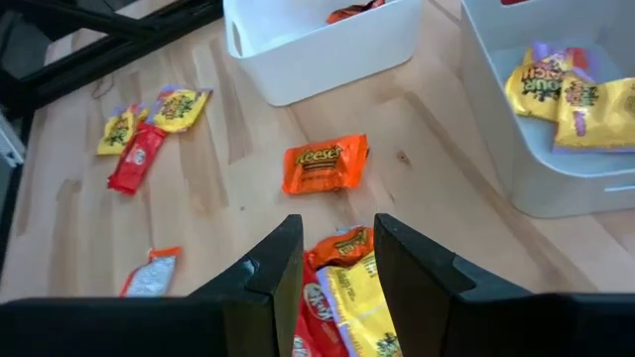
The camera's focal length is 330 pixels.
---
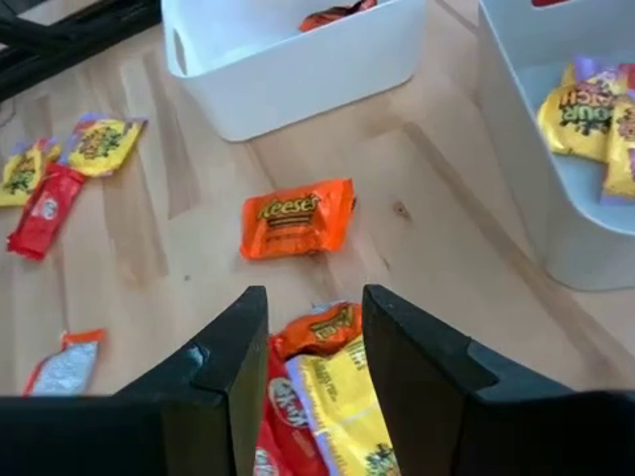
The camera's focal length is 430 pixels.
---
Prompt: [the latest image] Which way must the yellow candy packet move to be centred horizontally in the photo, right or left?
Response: right

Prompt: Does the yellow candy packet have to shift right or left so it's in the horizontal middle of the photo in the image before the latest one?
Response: right

